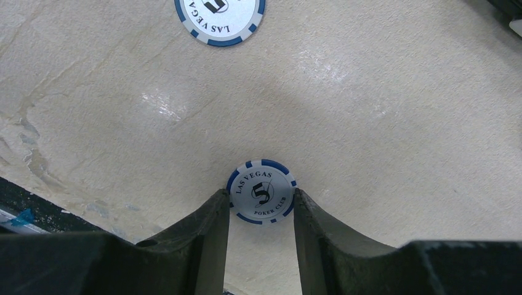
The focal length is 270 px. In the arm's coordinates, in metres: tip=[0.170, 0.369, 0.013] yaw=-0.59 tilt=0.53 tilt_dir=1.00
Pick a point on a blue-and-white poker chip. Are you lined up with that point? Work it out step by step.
Blue-and-white poker chip: at (261, 184)
Where the gripper would land: (262, 198)
Gap right in the image ≈ 0.000 m
Gap up in the image ≈ 0.007 m
Image right, in the arm's axes = (cos(yaw), sin(yaw)) = (cos(-0.59), sin(-0.59)) = (0.831, -0.556)
Image up, in the arm's axes = (-sin(yaw), cos(yaw)) = (0.556, 0.831)
Move = gap right * image right + gap up * image up = 0.000 * (0.831, -0.556) + 0.007 * (0.556, 0.831) = (0.004, 0.006) m
Goal = tip + move = (0.170, 0.369) + (0.004, 0.006) = (0.174, 0.375) m
Length of the move = sqrt(0.004^2 + 0.006^2) = 0.007 m
Lined up (within 0.02 m)? 0.007 < 0.02, so yes
